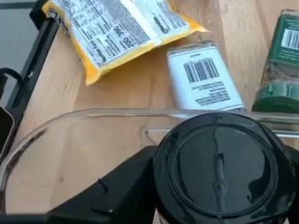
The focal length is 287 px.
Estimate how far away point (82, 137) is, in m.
0.231
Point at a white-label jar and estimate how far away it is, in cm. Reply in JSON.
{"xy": [203, 77], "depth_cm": 20.9}
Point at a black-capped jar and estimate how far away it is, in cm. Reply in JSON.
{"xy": [219, 179], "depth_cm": 8.4}
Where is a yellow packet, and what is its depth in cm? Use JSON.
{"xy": [116, 19], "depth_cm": 26.4}
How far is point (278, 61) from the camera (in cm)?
21.5
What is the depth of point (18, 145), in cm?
22.5
